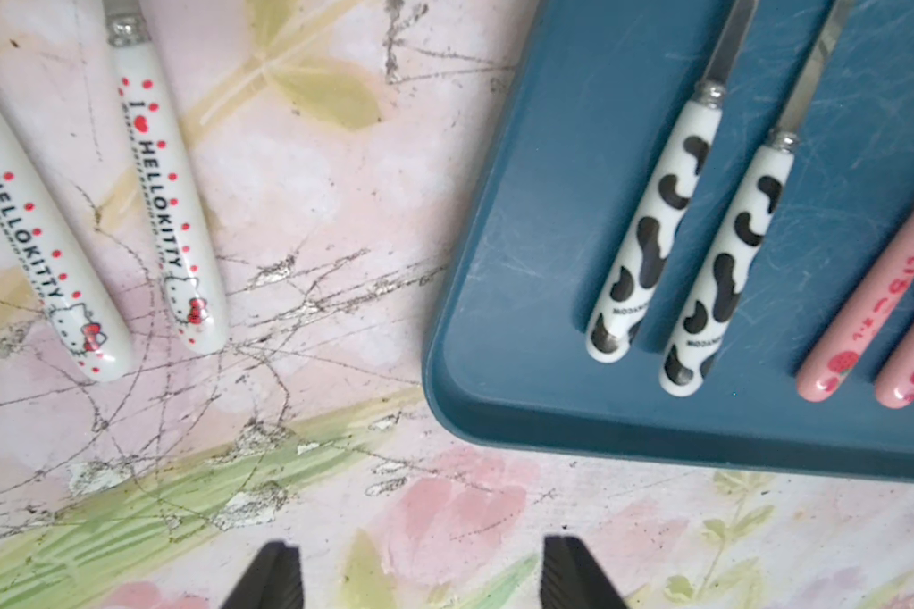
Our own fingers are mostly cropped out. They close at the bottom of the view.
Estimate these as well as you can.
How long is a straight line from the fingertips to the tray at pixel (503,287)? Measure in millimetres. About 107mm from the tray at pixel (503,287).
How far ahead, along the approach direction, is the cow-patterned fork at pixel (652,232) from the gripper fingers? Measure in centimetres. Close to 9.7cm.
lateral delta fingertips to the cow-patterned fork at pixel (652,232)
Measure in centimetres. Just about 6.8cm right.
